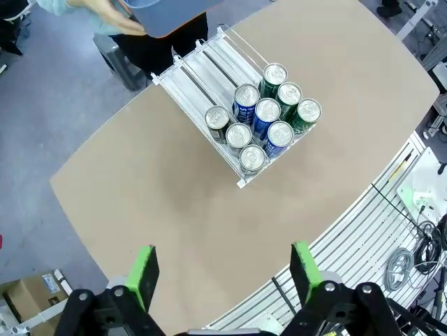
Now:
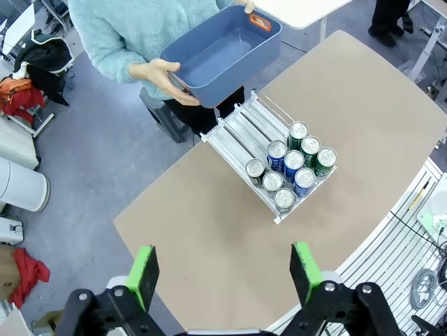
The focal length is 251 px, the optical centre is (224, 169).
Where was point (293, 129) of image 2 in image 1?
[269, 73]
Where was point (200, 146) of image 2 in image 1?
[150, 90]
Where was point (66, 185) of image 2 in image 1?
[15, 141]
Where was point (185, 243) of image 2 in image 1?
[130, 208]
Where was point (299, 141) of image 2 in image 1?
[275, 87]
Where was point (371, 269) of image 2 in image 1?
[345, 244]
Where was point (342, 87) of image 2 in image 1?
[326, 36]
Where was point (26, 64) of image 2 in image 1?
out of view
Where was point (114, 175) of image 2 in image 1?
[64, 127]
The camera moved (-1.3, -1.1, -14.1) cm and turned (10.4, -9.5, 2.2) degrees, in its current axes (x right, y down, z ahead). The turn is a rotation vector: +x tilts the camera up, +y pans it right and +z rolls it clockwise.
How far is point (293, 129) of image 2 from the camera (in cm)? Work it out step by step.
Match in image 1: (269, 73)
Lens distortion: too large to triangulate
Estimated depth ≈ 64.3 cm
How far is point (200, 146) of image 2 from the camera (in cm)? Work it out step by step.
Match in image 1: (150, 90)
Lens distortion: too large to triangulate
Estimated depth ≈ 84.0 cm
